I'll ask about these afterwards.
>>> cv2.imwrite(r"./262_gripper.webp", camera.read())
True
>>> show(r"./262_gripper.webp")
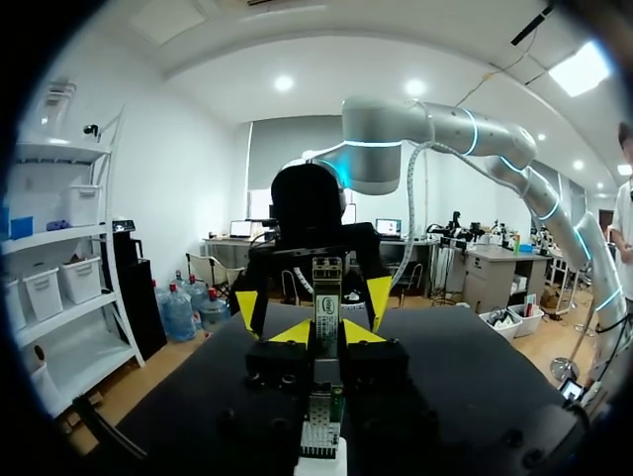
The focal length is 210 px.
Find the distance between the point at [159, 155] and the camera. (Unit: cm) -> 142.7 cm
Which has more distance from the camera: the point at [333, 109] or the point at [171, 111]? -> The point at [333, 109]
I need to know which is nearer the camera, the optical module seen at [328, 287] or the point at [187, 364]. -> The optical module seen at [328, 287]
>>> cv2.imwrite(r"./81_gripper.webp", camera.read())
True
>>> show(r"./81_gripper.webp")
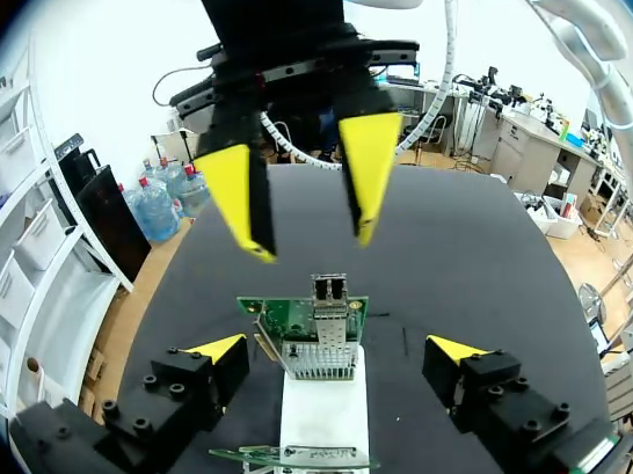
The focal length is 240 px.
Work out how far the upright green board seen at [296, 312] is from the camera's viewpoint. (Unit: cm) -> 12.5 cm
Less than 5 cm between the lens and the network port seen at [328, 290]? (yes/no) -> No
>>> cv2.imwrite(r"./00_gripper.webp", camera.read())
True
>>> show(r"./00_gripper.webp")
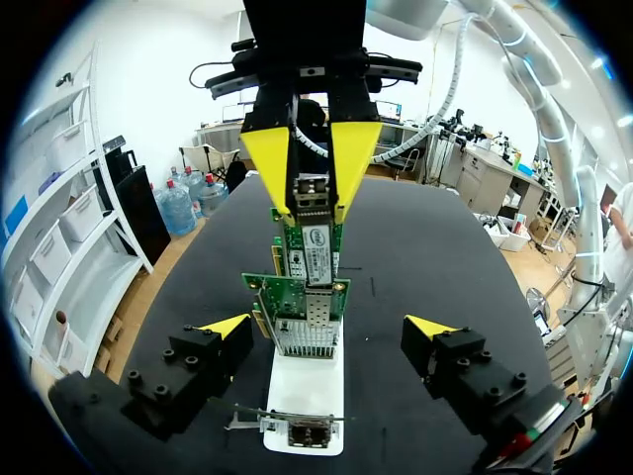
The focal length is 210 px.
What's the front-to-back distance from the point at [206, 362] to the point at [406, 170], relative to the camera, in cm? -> 182.8 cm
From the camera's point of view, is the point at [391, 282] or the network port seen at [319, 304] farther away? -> The point at [391, 282]
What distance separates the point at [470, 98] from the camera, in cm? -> 187.7 cm
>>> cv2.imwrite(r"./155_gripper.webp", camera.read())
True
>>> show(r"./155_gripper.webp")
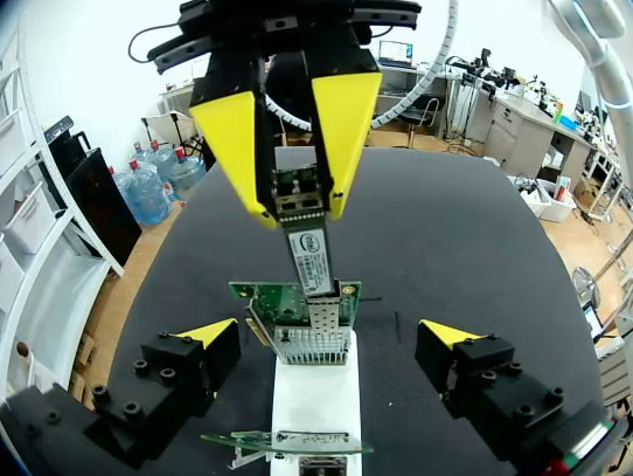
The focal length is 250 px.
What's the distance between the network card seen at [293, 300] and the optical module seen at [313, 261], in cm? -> 3.6 cm
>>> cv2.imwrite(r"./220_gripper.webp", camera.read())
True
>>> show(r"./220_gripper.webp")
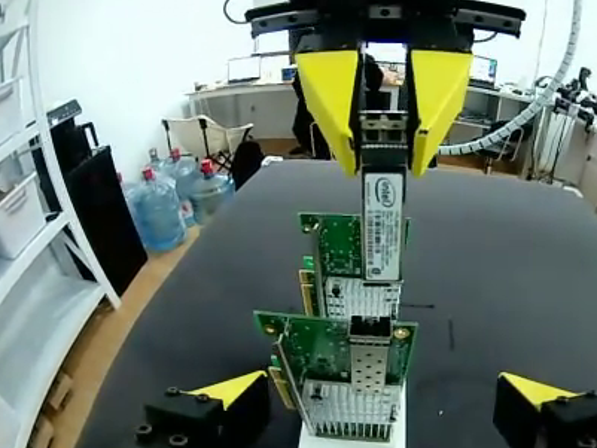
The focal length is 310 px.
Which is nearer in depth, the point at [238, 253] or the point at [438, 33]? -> The point at [438, 33]
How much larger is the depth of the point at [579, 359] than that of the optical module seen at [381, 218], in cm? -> 8.9 cm
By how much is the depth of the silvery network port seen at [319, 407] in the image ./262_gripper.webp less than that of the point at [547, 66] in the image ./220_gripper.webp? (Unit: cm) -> 177.8 cm
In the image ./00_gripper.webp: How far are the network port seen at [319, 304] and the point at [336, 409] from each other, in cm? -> 14.2 cm
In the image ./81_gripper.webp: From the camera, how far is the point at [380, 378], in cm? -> 20.7 cm
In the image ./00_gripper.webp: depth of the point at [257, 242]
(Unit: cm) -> 36.8 cm
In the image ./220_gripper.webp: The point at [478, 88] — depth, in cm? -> 197.5 cm
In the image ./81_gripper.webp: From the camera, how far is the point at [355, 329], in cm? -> 13.3 cm
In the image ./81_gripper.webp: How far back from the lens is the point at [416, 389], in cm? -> 19.2 cm
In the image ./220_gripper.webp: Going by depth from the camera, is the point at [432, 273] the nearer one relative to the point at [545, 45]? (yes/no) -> Yes
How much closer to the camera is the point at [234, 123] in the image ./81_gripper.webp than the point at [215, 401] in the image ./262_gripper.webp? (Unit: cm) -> 10.3 cm
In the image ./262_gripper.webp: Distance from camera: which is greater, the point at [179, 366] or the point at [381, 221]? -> The point at [381, 221]
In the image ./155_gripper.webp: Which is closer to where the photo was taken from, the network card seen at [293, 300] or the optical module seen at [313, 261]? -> The optical module
